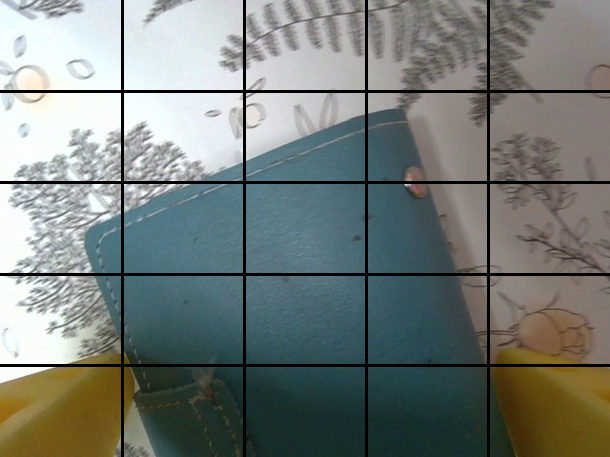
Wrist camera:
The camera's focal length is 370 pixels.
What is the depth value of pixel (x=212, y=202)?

About 3.3 inches

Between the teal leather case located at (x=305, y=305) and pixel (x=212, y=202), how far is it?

About 1.2 inches

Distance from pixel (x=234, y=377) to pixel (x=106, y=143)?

About 2.6 inches

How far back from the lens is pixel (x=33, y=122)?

About 3.7 inches

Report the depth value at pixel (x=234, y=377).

About 3.3 inches

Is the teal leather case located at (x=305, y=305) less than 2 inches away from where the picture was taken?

No

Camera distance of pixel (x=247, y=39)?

About 3.6 inches

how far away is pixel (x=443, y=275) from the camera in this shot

About 3.2 inches

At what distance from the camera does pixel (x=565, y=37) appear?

About 3.5 inches

